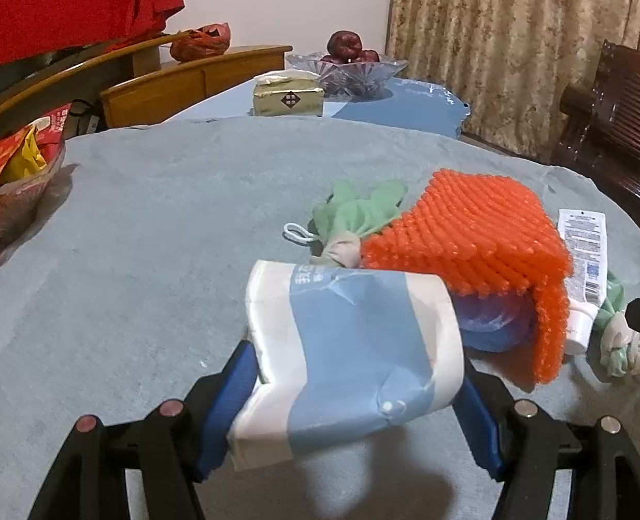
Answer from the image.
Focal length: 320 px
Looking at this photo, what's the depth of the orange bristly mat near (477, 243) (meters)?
That's 0.136 m.
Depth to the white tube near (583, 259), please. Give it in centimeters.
17.0 cm from the camera.
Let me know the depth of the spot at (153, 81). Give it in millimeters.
888 mm.
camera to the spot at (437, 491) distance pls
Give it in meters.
0.114 m or so.
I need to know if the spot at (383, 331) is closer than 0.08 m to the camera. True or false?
False
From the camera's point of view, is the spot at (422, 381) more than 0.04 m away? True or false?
True
